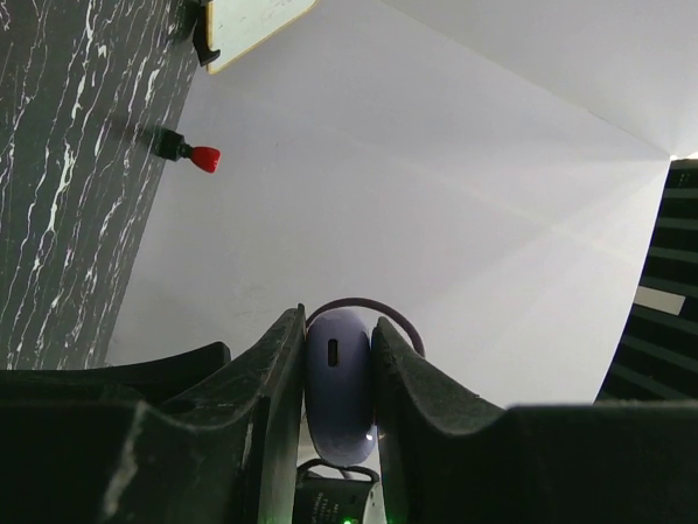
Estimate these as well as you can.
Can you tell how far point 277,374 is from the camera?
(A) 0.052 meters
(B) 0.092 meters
(B) 0.092 meters
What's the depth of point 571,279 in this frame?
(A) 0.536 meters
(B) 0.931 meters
(B) 0.931 meters
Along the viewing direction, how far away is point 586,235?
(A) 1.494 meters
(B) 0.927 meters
(B) 0.927 meters
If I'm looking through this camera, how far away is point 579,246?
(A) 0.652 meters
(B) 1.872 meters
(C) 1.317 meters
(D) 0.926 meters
(D) 0.926 meters
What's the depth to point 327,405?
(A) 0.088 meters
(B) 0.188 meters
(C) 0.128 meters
(C) 0.128 meters
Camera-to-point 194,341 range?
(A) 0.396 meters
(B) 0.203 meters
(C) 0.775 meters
(C) 0.775 meters
